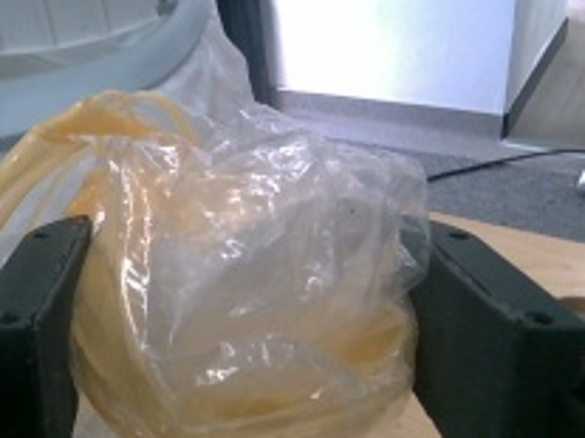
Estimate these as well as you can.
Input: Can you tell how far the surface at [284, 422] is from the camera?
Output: Estimated at 8.6 cm.
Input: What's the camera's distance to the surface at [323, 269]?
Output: The camera is 9.0 cm from the surface at [323, 269].
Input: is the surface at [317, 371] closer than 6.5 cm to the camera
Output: No
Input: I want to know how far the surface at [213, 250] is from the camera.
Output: 8.7 cm or so.
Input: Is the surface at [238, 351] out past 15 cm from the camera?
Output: No
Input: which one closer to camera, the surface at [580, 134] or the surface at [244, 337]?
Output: The surface at [244, 337].
